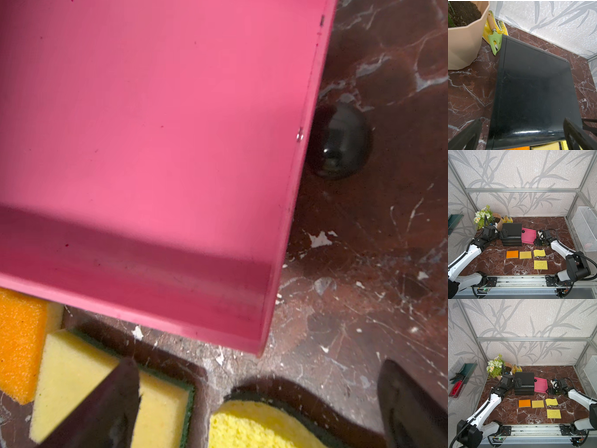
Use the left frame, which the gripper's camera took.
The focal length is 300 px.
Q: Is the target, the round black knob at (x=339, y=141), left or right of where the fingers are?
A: Right
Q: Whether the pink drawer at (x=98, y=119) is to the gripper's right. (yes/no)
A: No
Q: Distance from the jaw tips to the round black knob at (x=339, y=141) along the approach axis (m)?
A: About 0.052 m
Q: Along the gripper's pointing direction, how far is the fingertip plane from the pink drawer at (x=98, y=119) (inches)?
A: About 3.5 in
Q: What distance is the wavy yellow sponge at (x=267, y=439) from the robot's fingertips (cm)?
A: About 7.6 cm
